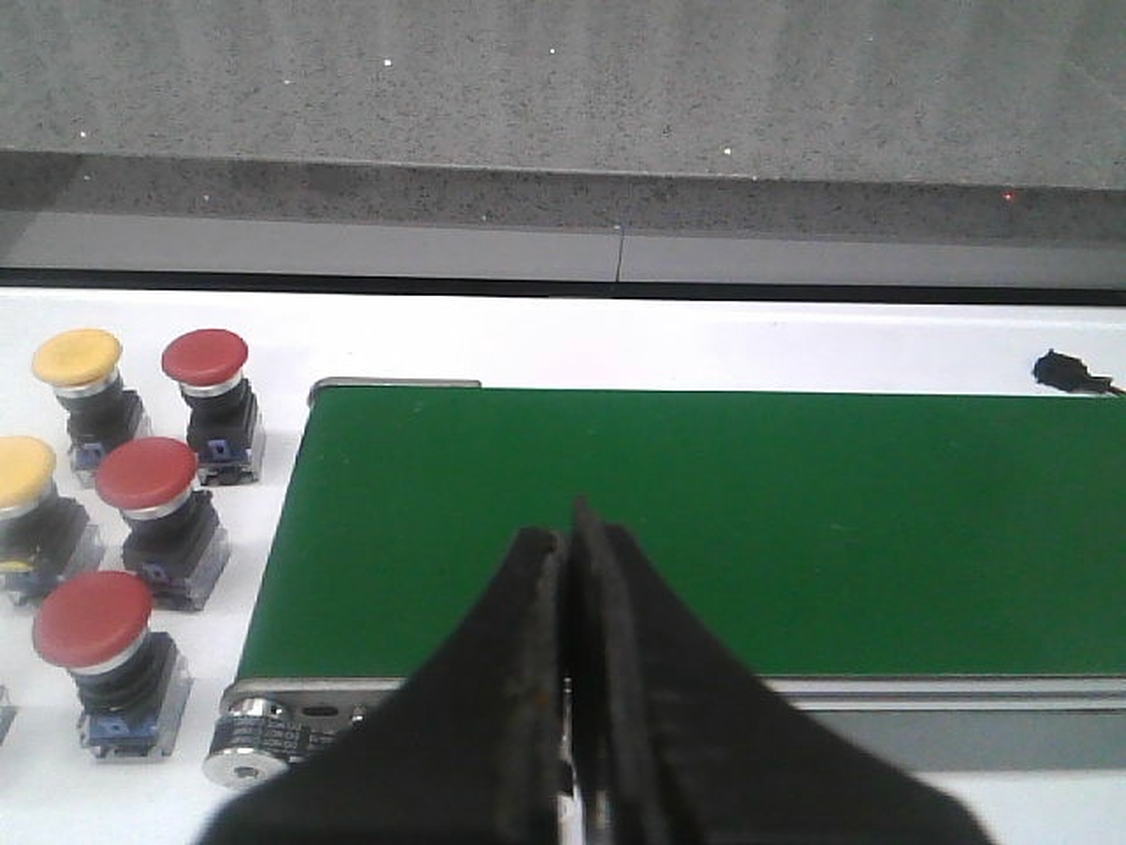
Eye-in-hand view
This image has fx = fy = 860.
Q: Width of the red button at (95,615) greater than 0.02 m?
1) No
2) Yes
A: 2) Yes
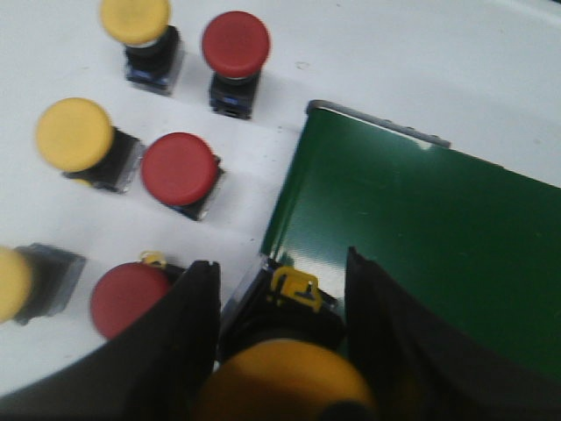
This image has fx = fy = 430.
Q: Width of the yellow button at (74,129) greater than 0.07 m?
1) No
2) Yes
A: 1) No
